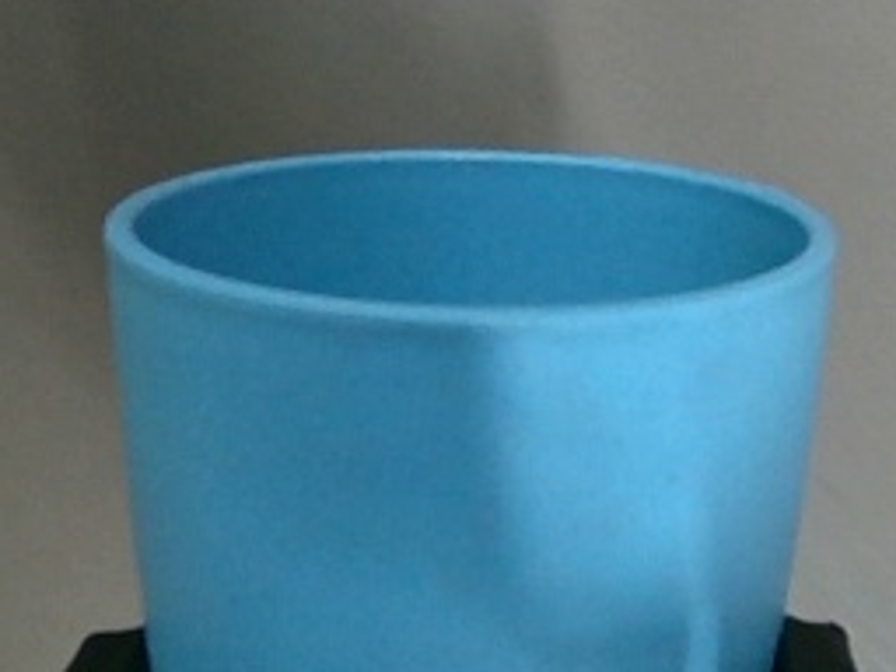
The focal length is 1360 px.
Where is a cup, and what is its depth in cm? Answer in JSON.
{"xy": [467, 411], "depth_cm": 11.5}
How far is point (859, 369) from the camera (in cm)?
24.8
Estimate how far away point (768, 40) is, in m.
0.25
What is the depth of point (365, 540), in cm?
11.9
